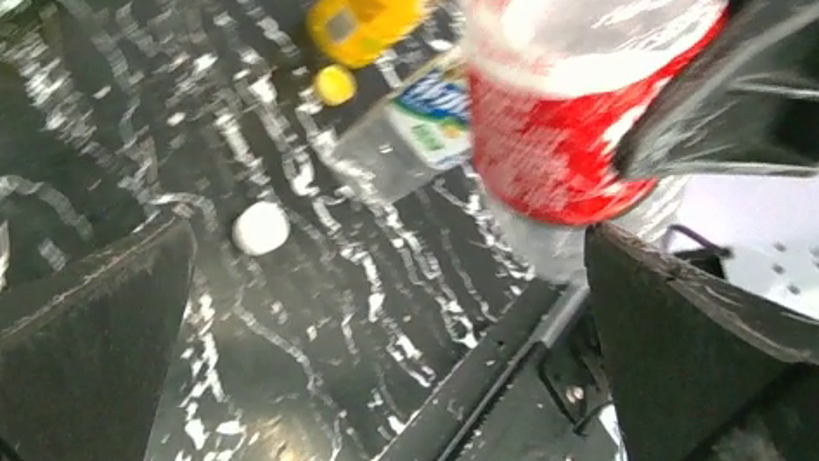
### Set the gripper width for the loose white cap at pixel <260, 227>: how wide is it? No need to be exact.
4 cm

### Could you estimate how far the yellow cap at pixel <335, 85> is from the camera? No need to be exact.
55 cm

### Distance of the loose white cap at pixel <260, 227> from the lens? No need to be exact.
43 cm

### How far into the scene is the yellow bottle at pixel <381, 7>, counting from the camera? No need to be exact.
52 cm

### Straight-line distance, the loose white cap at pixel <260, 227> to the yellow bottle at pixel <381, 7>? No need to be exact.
20 cm

